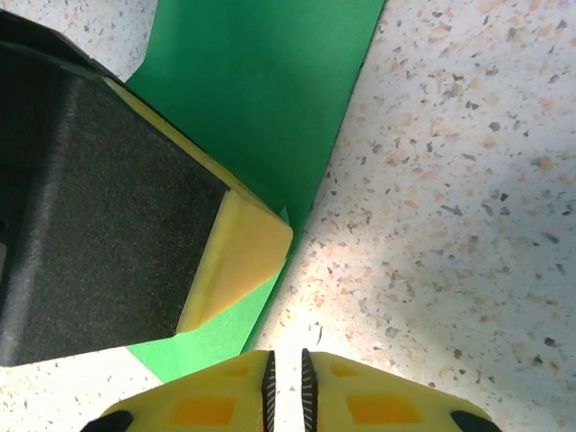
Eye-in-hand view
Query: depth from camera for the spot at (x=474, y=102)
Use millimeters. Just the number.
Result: 100
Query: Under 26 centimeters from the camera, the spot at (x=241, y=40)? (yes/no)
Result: Yes
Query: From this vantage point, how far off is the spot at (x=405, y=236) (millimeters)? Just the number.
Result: 110
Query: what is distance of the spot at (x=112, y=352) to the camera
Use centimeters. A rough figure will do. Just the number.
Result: 18
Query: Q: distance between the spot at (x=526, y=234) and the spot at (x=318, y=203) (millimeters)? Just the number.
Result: 57
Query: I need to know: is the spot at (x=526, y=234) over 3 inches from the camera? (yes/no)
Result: Yes
